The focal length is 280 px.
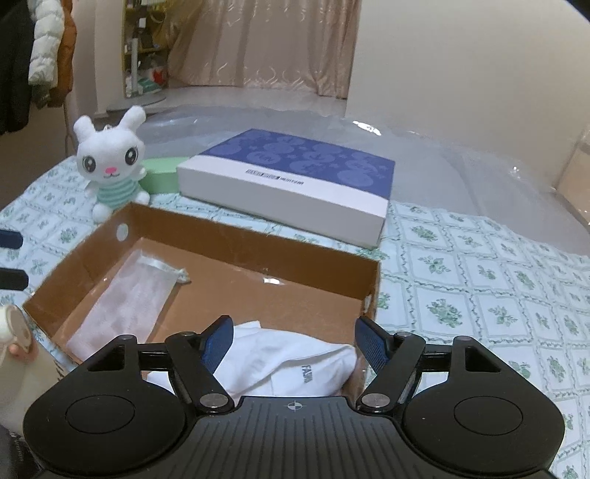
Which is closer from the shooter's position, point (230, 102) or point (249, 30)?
point (230, 102)

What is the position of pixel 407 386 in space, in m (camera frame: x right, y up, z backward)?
(0.033, -0.039, -0.069)

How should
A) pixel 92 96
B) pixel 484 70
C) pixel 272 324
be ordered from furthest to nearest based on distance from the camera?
pixel 92 96 → pixel 484 70 → pixel 272 324

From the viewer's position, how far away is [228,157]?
46.9 cm

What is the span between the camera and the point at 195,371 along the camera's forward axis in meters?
0.07

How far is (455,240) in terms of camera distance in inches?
16.80

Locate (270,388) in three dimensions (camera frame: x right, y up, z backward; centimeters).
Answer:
(-2.1, -11.8, -22.1)

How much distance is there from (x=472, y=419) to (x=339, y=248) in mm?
344

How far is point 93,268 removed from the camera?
11.17 inches

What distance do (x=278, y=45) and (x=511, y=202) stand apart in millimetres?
1684

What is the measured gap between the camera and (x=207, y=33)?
1434 millimetres

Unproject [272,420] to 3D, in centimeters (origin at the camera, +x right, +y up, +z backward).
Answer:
(-0.5, -3.8, -5.5)

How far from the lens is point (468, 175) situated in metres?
0.71

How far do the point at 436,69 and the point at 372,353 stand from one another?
1208 millimetres

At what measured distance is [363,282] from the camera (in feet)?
0.98

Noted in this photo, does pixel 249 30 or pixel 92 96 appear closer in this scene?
pixel 92 96

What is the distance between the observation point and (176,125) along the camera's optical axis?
2.614ft

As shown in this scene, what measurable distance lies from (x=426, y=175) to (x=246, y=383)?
0.66 m

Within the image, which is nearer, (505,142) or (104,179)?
(104,179)

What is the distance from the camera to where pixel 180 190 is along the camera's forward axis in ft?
1.51

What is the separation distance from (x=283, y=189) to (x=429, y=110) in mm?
964

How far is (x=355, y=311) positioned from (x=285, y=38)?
1.88 m

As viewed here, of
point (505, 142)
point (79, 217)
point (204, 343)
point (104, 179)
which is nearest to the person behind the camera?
point (204, 343)
